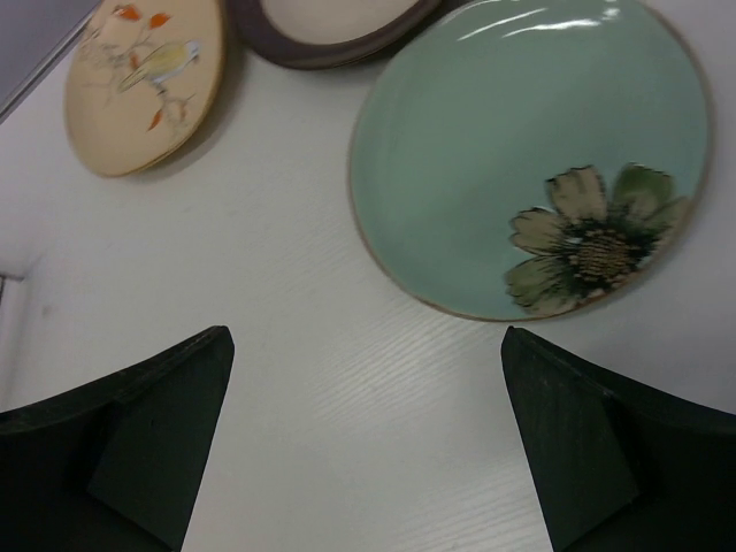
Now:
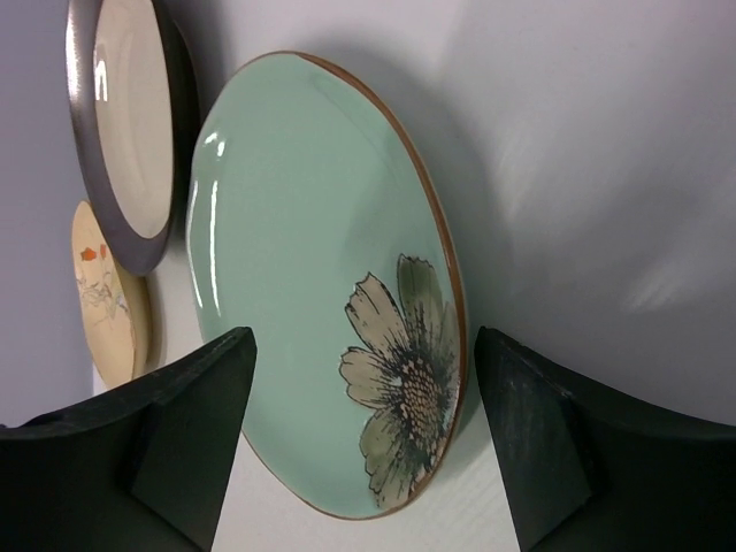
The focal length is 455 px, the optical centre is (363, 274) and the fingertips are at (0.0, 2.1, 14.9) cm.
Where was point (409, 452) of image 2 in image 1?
[574, 284]
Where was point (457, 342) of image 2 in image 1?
[676, 221]
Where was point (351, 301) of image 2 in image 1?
[556, 178]
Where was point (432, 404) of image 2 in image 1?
[618, 256]
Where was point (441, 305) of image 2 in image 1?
[665, 199]
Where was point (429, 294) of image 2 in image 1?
[650, 192]
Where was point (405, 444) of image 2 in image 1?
[567, 280]
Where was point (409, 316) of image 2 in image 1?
[616, 202]
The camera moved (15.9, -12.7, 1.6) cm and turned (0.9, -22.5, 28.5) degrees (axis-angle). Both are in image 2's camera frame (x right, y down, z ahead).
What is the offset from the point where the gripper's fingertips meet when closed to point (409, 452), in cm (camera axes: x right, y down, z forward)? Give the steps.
Match in image 1: (574, 284)
Lens distortion: small
Corrected for the turn = (574, 284) rotated by (-0.9, 22.5, -28.5) degrees = (818, 107)
Disparity in x = 818 - 409 = 409 px
Pixels from centre = 818 - 363 = 455 px
Depth = (focal length * move right - pixels from centre * move ahead) / disparity = (455 * 15.9 - 455 * 1.6) / 409 = (7234.5 - 728) / 409 = 6506.5 / 409 = 15.9 cm
Right of the camera = (x - centre x) * depth / focal length = (409 - 363) * 15.9 / 455 = 1.6 cm
Down from the camera = (y - centre y) * depth / focal length = (452 - 274) * 15.9 / 455 = 6.2 cm
From the fingertips = (right, down, depth) - fingertips = (1.6, 6.2, 15.9) - (0.0, 2.1, 14.9) = (1.6, 4.1, 1.0) cm
Between the fingers? no
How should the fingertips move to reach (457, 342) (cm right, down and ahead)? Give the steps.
Match in image 1: (676, 221)
Lens distortion: small
Corrected for the turn = (676, 221) rotated by (-0.9, 22.5, -28.5) degrees = (939, -59)
Disparity in x = 939 - 457 = 482 px
Pixels from centre = 939 - 363 = 576 px
Depth = (focal length * move right - pixels from centre * move ahead) / disparity = (455 * 15.9 - 576 * 1.6) / 482 = (7234.5 - 921.6) / 482 = 6312.9 / 482 = 13.1 cm
Right of the camera = (x - centre x) * depth / focal length = (457 - 363) * 13.1 / 455 = 2.7 cm
Down from the camera = (y - centre y) * depth / focal length = (342 - 274) * 13.1 / 455 = 2.0 cm
From the fingertips = (right, down, depth) - fingertips = (2.7, 2.0, 13.1) - (0.0, 2.1, 14.9) = (2.7, -0.1, -1.8) cm
Between the fingers? maybe
